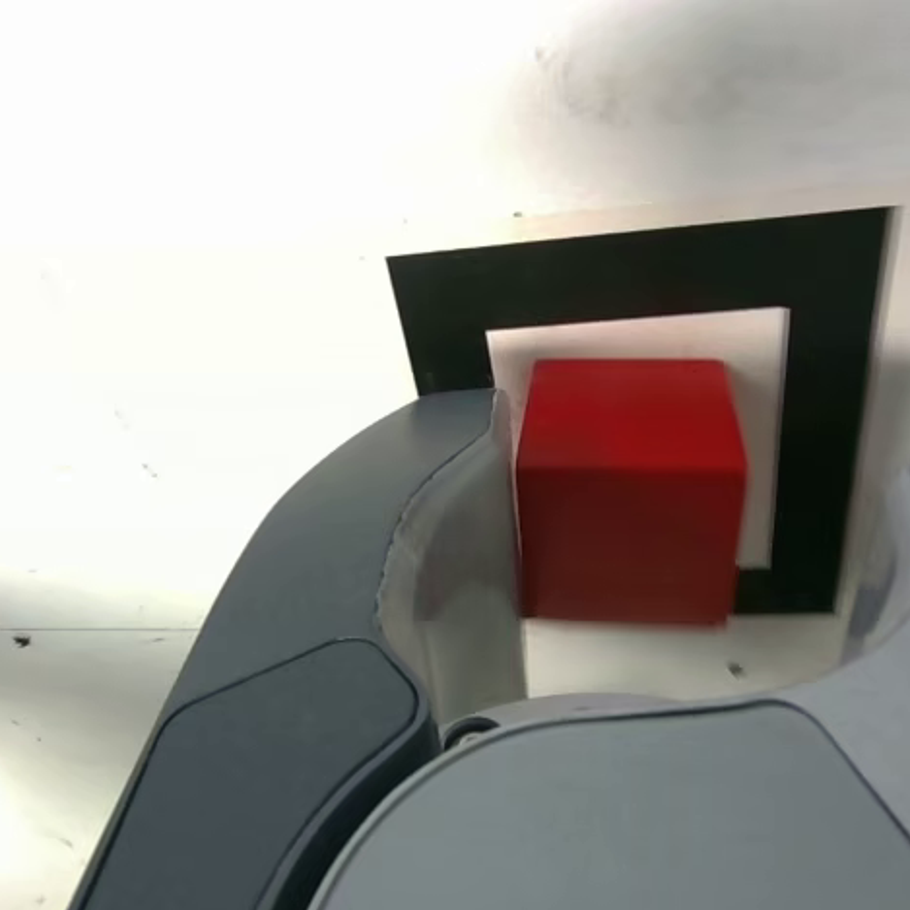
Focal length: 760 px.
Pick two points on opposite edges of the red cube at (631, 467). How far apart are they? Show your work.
Real size: about 5.3 cm
Edge pixels: (626, 619), (635, 359)
Apparent size = sqrt((635 - 626)^2 + (619 - 359)^2) = 260 px
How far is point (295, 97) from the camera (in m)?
0.139
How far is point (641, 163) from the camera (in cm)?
13.9
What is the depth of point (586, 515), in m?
0.137
